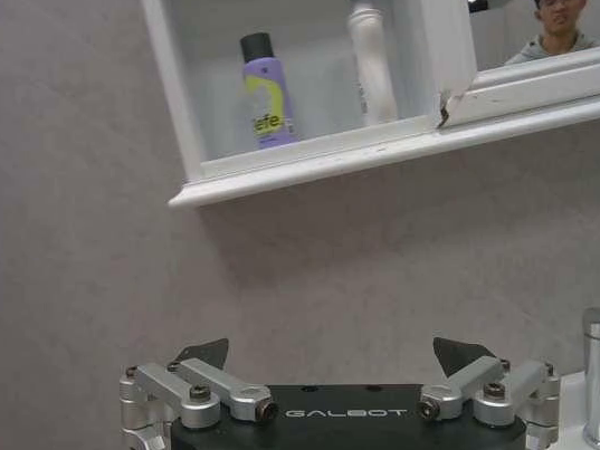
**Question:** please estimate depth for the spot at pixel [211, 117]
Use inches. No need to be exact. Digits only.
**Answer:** 22

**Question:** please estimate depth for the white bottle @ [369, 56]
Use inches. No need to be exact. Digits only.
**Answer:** 19

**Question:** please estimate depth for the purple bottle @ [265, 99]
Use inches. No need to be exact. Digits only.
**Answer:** 19

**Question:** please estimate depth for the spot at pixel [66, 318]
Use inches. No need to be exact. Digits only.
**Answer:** 23

